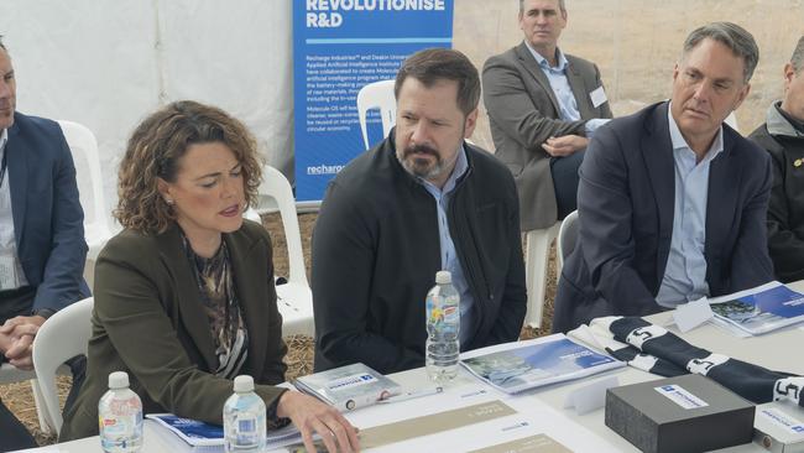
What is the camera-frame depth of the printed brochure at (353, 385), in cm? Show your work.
Edges: (292, 382), (401, 391)
Real size across the view ≈ 23.8 cm
Size in the image = √((401 - 292)² + (391 - 382)²) = 109 px
Focal length ≈ 930 px
Depth = focal length · real size / size in the image = 930 · 23.8 / 109 = 203.1 cm
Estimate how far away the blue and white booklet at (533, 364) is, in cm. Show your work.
Edges: (461, 361), (626, 365)
Real size across the view ≈ 39.6 cm
Size in the image = √((626 - 461)² + (365 - 361)²) = 165 px
Depth = focal length · real size / size in the image = 930 · 39.6 / 165 = 223.2 cm
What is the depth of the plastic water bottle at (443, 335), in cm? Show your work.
Edges: (444, 270), (442, 387)
Real size across the view ≈ 28.4 cm
Size in the image = √((444 - 442)² + (387 - 270)²) = 117 px
Depth = focal length · real size / size in the image = 930 · 28.4 / 117 = 225.7 cm
